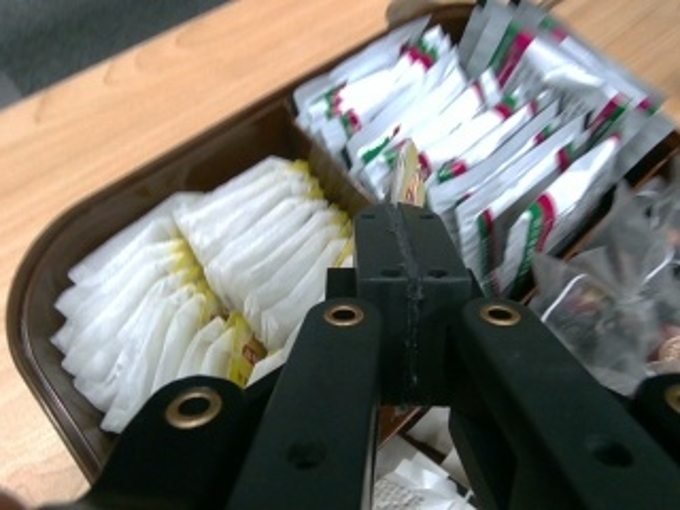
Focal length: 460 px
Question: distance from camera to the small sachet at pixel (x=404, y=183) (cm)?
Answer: About 16.1 cm.

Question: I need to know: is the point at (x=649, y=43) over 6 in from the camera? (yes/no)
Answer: Yes.

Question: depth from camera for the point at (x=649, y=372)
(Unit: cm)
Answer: About 14.8 cm.

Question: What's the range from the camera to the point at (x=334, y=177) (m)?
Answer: About 0.197 m.

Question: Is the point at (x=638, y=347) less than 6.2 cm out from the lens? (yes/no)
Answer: No.

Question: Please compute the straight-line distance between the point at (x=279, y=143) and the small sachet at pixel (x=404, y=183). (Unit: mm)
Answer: About 70 mm.

